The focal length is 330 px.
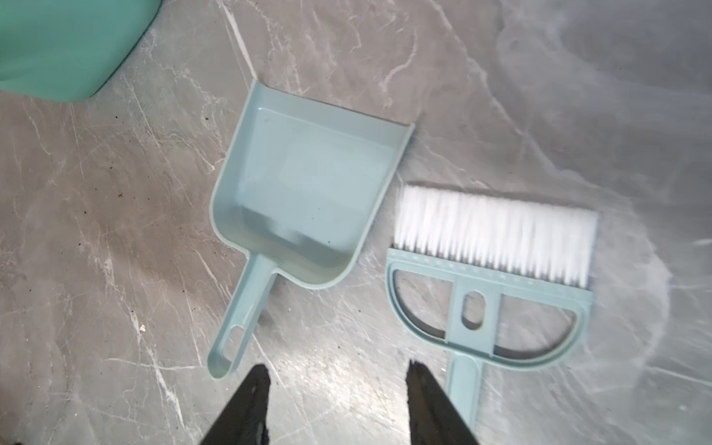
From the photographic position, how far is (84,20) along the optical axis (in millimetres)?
241

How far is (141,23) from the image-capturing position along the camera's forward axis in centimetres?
27.7

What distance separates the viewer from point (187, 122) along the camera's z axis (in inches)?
10.76

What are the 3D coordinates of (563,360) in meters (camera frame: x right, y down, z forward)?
(0.111, 0.068, 0.190)

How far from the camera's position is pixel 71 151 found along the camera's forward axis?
1.068ft

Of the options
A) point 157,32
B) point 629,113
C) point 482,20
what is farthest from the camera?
point 157,32

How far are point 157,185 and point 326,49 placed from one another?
0.189 metres

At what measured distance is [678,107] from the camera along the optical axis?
17.0 cm

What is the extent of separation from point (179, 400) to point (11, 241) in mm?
291

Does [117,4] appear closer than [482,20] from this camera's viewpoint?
No

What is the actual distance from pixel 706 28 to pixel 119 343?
1.515 ft

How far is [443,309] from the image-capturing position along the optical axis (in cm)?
21.0

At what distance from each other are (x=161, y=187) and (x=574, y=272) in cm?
31.4

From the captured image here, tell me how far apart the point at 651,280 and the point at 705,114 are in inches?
3.18

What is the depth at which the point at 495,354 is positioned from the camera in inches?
7.93

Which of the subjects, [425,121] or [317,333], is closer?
[425,121]

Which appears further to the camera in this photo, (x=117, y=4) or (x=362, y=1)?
(x=117, y=4)

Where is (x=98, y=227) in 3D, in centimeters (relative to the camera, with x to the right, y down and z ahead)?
(-25.6, 0.4, 31.2)

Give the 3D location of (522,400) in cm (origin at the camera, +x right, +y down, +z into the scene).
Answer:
(9.2, 9.2, 19.8)

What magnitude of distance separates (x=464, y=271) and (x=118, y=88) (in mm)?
349

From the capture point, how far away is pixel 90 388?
318 mm

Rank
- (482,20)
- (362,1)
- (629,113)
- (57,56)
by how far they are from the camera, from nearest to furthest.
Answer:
1. (629,113)
2. (482,20)
3. (362,1)
4. (57,56)

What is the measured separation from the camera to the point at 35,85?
0.866 ft
